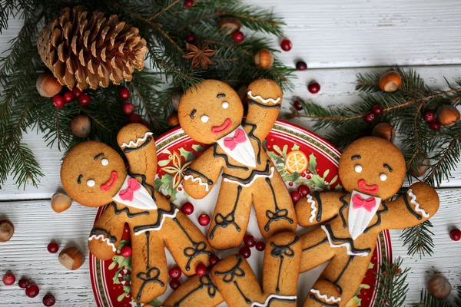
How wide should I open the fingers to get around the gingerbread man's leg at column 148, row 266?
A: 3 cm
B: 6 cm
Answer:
A: 3 cm
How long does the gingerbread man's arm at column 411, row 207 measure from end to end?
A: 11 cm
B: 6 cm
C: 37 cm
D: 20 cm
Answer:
B: 6 cm
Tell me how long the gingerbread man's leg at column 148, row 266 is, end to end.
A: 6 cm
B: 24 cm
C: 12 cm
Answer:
A: 6 cm
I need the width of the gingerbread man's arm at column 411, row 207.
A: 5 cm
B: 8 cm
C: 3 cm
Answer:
C: 3 cm
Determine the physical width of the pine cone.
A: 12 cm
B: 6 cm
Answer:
B: 6 cm
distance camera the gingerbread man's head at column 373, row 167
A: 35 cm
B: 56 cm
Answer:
B: 56 cm
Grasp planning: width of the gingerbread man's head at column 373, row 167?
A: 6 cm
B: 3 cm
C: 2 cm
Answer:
A: 6 cm
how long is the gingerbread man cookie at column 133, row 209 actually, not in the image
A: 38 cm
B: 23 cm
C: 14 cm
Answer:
C: 14 cm
